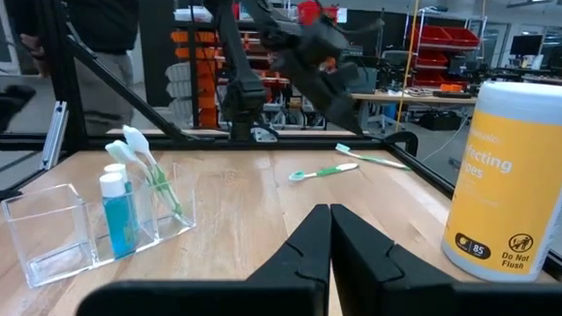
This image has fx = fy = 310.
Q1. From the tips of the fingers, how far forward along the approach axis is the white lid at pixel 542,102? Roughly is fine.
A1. About 18 centimeters

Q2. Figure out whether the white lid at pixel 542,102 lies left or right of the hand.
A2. Right

